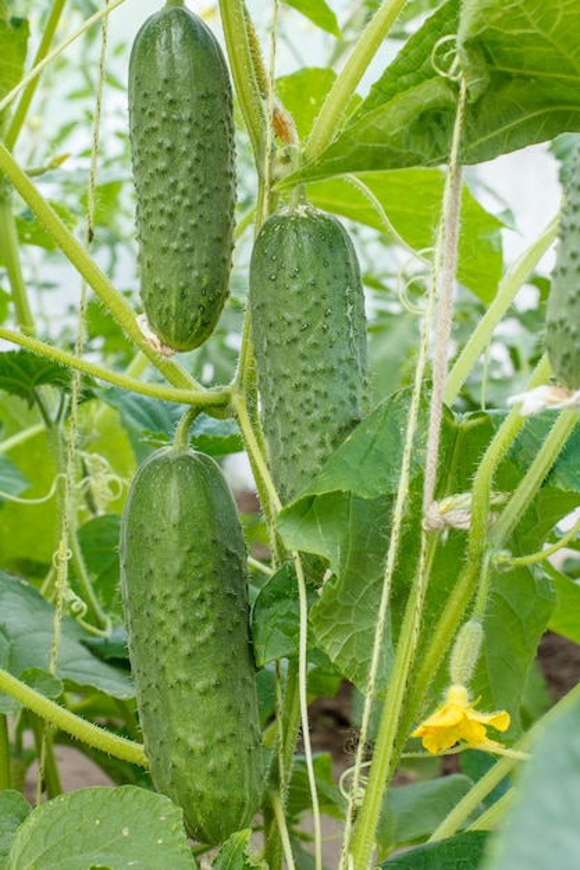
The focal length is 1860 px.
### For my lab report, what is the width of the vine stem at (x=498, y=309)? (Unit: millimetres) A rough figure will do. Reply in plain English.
The width of the vine stem at (x=498, y=309) is 6 mm.

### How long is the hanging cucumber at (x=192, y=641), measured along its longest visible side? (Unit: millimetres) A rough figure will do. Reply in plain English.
The estimate for the length of the hanging cucumber at (x=192, y=641) is 135 mm.

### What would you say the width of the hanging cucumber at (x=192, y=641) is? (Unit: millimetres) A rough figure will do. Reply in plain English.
To grasp the hanging cucumber at (x=192, y=641), the gripper must open about 40 mm.

